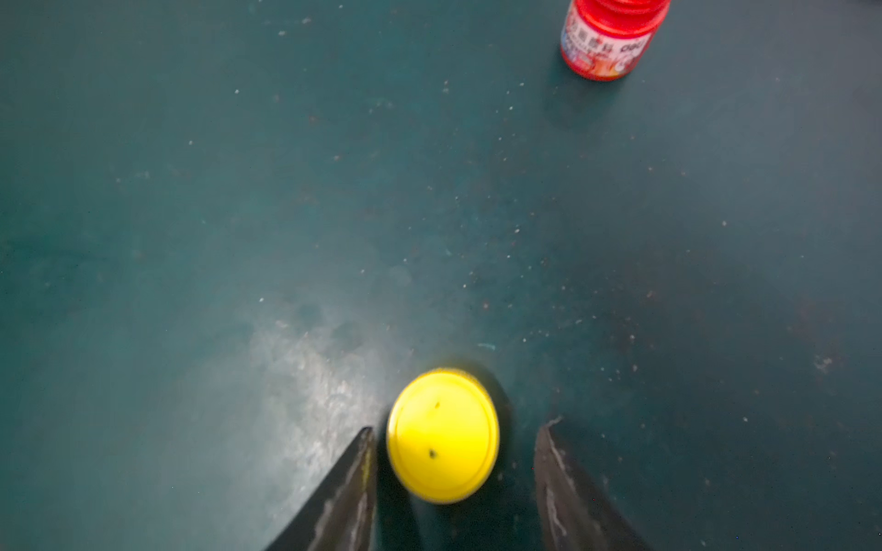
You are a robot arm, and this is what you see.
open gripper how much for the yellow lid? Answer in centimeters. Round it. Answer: 3
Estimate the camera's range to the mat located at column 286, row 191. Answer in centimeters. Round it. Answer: 12
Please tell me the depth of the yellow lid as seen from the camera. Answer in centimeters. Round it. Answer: 9
